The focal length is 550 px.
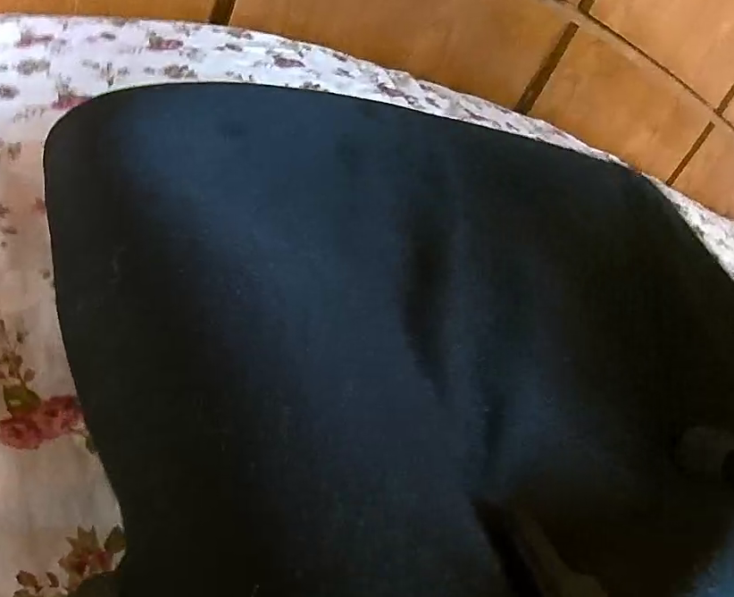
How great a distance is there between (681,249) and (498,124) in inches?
13.99

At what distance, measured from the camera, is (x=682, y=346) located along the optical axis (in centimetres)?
18.6

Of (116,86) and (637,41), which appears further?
(637,41)

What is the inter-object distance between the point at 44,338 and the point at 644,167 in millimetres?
903

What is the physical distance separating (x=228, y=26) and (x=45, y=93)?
0.841 feet

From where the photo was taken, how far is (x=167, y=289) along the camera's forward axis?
0.113 metres

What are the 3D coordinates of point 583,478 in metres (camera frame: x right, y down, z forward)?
(0.065, 0.051, 0.147)

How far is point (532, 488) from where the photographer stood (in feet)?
0.455

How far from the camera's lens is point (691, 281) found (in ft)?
0.654

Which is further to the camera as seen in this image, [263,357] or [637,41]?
[637,41]

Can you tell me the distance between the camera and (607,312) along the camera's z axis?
187 mm

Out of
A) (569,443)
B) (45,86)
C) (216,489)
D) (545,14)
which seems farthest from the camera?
(545,14)

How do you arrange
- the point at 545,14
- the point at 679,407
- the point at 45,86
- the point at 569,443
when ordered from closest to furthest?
the point at 569,443 → the point at 679,407 → the point at 45,86 → the point at 545,14

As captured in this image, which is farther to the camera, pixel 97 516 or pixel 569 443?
pixel 569 443

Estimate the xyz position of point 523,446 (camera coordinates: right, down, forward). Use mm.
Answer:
(44, 40, 145)

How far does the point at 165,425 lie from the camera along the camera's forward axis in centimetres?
9.5

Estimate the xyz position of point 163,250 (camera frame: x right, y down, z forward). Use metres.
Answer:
(-0.046, -0.012, 0.119)

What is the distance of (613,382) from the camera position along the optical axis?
17.1 centimetres

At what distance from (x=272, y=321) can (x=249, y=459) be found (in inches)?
1.35

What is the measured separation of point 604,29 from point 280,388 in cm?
70.5

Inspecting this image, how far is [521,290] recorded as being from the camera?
0.178m

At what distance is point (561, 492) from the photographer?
142mm

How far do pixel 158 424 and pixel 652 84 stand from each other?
0.828 metres
